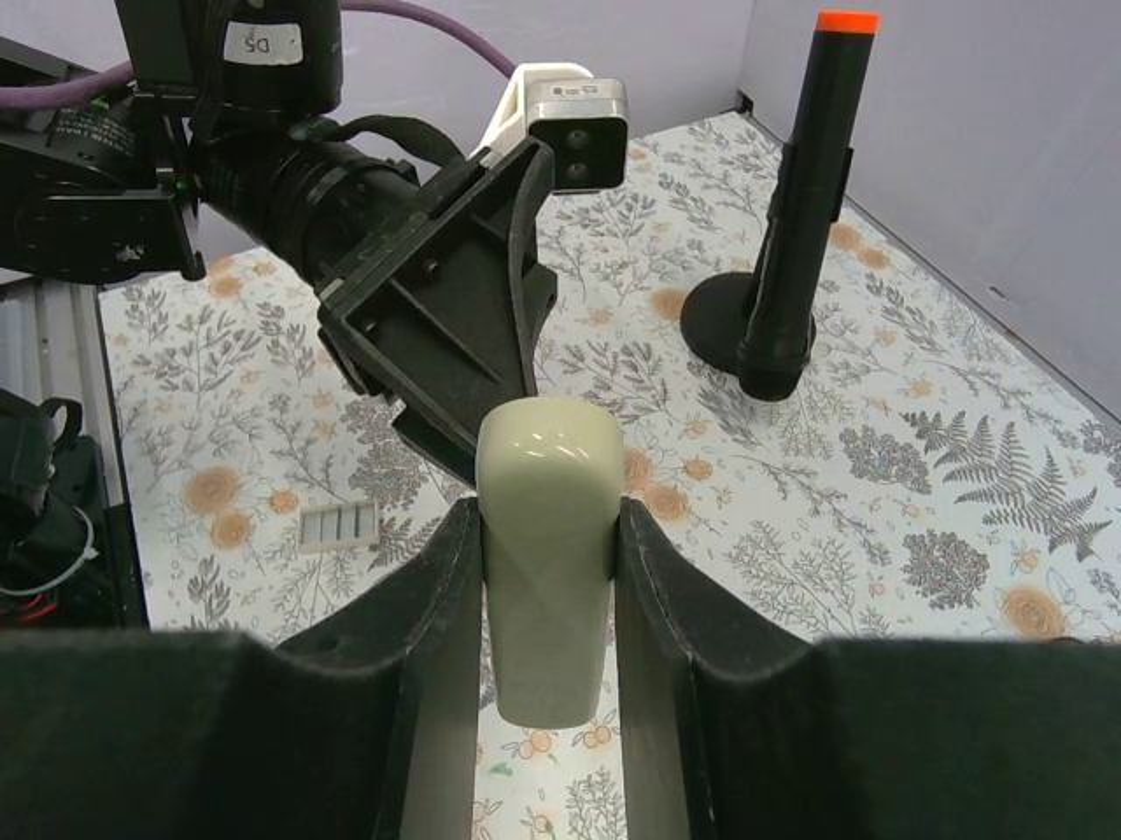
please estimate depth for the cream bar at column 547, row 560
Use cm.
13.4
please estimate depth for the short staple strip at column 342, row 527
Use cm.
47.8
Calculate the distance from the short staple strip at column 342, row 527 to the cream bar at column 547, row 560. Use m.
0.378
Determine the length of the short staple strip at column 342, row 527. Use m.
0.055
